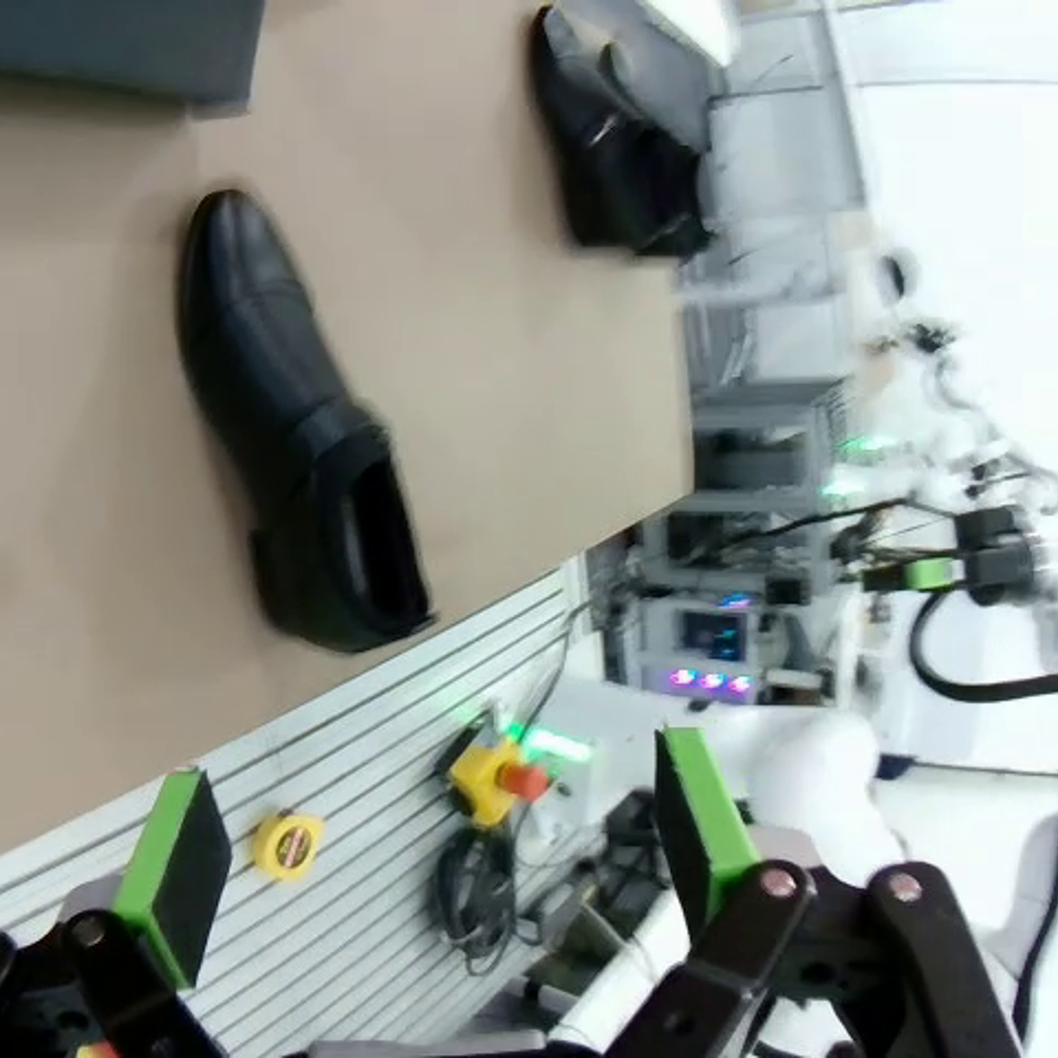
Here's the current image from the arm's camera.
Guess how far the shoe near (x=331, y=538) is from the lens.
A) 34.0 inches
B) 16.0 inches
B
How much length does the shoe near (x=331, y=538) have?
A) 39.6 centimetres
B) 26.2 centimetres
B
